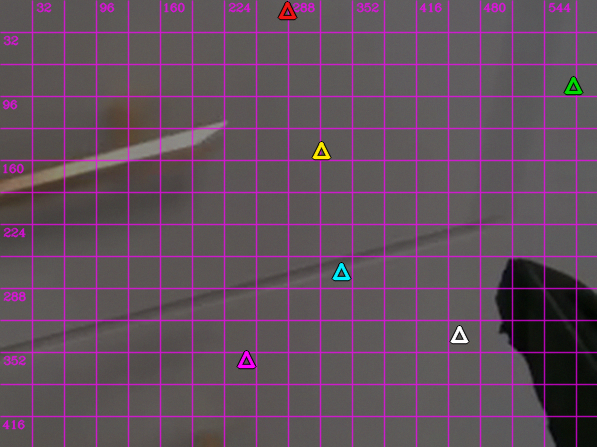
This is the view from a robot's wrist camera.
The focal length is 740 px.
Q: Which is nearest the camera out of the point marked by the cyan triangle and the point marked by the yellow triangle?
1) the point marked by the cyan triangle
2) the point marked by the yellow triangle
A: 2
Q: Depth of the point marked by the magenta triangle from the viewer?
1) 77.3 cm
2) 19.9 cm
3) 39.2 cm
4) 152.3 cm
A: 3
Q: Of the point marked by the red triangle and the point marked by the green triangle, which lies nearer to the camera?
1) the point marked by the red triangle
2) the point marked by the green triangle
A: 1
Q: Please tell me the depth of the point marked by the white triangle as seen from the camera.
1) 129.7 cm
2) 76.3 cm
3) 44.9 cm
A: 3
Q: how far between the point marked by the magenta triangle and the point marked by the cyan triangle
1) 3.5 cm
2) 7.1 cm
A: 2
